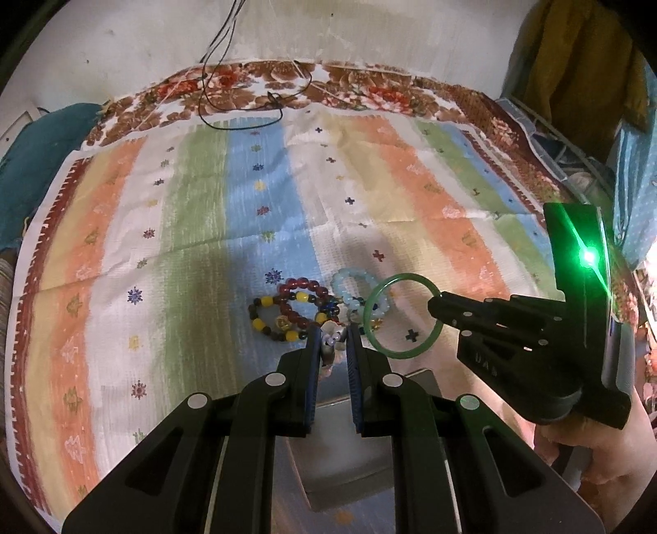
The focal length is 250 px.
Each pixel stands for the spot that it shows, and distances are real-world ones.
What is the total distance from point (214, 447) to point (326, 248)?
292mm

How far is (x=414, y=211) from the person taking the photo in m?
0.404

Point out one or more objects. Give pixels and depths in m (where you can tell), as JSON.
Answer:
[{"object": "thin black cord", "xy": [241, 125]}, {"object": "box-like container", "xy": [340, 459], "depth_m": 0.200}, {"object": "dark red strand", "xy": [302, 297]}, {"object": "brown floral spread", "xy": [369, 86], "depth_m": 0.655}]

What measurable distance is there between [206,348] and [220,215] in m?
0.198

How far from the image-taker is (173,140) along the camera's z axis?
42.7 centimetres

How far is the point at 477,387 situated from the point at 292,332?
23.9cm

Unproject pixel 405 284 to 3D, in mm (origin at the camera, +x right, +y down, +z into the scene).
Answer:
(96, 18, 323)

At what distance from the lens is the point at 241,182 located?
0.383m

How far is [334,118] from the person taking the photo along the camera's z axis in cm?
54.9

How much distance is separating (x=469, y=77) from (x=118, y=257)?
1.349 m

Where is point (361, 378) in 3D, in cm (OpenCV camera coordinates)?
(1.0, 3.6, 7.8)

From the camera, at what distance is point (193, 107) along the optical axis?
50.5 cm

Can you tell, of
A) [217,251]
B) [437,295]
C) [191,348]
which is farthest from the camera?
[217,251]

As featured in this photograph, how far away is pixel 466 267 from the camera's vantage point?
36.1cm

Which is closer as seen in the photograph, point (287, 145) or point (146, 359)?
point (146, 359)

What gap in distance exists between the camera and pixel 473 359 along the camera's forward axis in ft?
0.395

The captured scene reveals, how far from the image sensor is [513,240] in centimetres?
42.8

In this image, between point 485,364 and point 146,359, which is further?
point 146,359
